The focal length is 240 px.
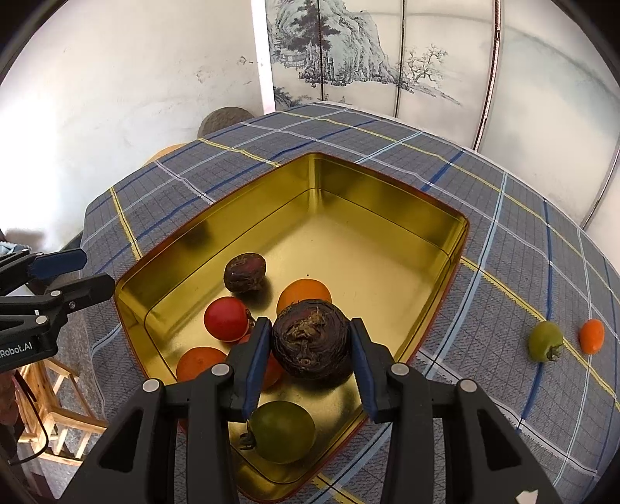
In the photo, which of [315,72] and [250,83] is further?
[250,83]

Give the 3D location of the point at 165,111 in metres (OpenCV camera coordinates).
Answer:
(-0.908, -0.967, 1.092)

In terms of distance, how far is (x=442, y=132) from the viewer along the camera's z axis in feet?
2.362

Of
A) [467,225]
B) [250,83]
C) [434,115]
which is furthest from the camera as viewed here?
[250,83]

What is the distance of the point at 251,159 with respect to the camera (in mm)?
337

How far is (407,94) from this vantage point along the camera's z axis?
800 mm

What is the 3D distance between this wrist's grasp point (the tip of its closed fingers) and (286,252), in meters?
0.096

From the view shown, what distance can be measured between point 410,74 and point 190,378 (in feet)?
3.865

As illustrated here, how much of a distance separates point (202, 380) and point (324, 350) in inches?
2.11

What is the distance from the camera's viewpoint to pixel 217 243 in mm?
207

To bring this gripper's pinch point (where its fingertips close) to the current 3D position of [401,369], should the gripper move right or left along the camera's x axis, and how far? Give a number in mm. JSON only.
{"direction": "right", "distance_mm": 32}

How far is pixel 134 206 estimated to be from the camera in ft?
0.942

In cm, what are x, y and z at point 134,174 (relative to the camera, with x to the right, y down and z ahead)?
(-34.8, -17.9, 36.3)

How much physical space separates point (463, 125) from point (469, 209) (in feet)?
2.153

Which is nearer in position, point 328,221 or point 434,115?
point 328,221

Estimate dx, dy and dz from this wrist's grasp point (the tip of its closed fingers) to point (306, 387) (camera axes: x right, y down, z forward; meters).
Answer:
(-0.002, 0.043, 0.009)

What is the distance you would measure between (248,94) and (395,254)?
177.0 cm

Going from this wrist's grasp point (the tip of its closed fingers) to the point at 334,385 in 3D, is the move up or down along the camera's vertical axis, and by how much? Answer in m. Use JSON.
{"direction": "down", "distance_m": 0.042}

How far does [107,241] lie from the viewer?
0.240 metres

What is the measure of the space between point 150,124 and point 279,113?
1.201 m

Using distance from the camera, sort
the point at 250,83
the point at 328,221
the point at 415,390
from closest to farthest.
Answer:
the point at 415,390 → the point at 328,221 → the point at 250,83

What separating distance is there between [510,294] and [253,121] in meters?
0.575

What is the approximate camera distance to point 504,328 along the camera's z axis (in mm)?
149

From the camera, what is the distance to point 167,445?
0.156 ft

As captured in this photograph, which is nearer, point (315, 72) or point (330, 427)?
point (330, 427)

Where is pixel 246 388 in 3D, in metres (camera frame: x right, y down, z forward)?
(-0.020, 0.041, 0.070)

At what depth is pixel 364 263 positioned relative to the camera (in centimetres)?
19.9
